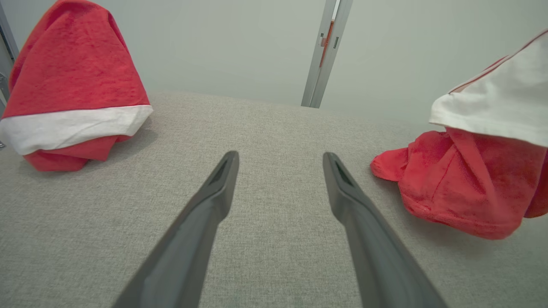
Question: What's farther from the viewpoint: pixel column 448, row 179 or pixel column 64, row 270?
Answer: Pixel column 448, row 179.

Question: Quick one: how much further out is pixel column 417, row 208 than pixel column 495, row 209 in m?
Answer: 0.041 meters.

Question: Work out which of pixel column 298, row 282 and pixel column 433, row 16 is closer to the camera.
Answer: Pixel column 298, row 282.

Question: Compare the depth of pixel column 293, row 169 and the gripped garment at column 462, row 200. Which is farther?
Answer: Pixel column 293, row 169.

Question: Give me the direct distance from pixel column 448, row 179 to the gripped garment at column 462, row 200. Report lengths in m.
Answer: 0.022 meters.

